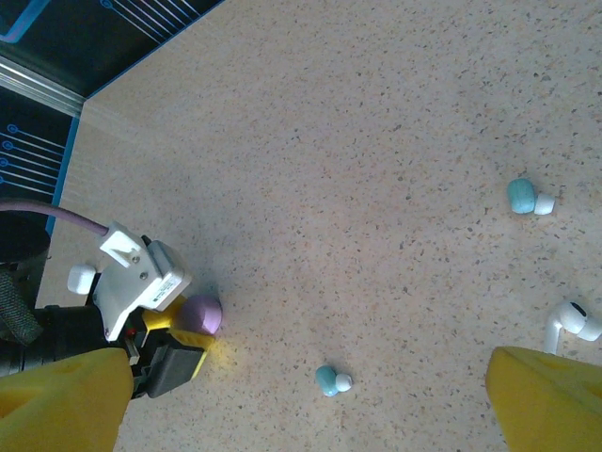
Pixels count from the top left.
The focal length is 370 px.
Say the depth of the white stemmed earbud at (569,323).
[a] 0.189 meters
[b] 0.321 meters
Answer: [a] 0.189 meters
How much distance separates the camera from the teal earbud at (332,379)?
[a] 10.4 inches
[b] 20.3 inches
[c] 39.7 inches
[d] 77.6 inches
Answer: [a] 10.4 inches
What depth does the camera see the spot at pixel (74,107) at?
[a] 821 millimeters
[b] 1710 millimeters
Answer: [a] 821 millimeters
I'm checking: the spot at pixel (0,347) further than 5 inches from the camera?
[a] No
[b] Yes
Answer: [b] Yes
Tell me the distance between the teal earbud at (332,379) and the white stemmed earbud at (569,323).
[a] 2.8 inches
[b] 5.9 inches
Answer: [b] 5.9 inches
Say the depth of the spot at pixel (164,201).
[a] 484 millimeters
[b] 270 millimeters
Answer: [a] 484 millimeters
